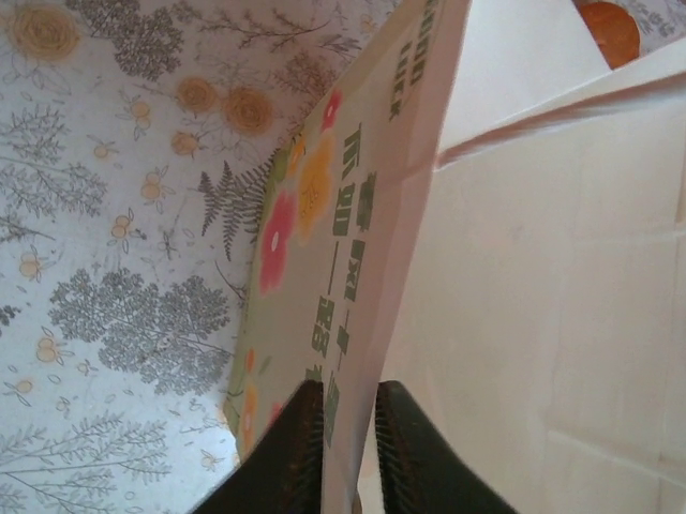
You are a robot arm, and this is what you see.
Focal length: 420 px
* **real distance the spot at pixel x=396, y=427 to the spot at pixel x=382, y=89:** 113 mm
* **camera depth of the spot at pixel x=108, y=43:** 303 mm
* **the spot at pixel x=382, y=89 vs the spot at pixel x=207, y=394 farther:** the spot at pixel x=207, y=394
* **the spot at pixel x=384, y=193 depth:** 123 mm
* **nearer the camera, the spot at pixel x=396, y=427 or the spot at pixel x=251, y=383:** the spot at pixel x=396, y=427
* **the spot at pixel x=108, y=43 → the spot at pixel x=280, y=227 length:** 203 mm
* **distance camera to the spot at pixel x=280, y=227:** 244 mm
